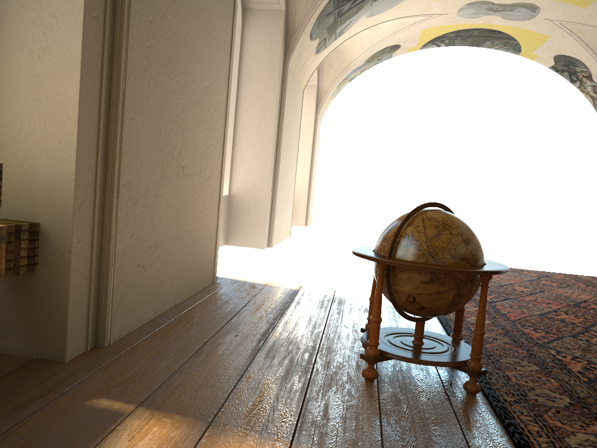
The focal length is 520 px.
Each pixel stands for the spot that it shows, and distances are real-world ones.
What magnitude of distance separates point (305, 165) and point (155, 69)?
48.1ft

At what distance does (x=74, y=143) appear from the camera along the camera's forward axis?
3734 millimetres

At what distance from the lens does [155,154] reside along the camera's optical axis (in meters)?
4.92

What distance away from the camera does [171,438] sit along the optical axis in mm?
2891

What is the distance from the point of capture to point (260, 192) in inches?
456

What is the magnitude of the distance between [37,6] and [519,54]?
19.8m

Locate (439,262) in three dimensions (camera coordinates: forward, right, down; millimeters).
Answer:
(3891, 1064, 210)

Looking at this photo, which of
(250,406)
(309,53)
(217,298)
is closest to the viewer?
(250,406)

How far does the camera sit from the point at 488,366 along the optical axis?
4.63m

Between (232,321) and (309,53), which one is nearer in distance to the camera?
(232,321)

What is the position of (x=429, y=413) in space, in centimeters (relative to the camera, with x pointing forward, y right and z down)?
(355, 90, 123)

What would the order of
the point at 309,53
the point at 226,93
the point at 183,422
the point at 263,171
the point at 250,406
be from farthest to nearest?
the point at 309,53 > the point at 263,171 > the point at 226,93 > the point at 250,406 > the point at 183,422

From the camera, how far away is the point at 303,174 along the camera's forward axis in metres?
19.3

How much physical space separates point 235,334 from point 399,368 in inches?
62.0

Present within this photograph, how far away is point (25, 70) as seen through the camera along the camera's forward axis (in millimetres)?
3739

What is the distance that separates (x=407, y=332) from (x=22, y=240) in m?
3.24

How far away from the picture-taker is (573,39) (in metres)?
16.7

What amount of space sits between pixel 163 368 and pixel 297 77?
420 inches

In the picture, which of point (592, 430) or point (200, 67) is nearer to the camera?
point (592, 430)

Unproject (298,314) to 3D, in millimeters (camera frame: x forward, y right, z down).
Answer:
(5975, -3, 928)

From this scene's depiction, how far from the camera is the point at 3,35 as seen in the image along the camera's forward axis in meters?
3.74

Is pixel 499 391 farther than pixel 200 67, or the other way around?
pixel 200 67

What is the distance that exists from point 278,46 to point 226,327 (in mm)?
7902
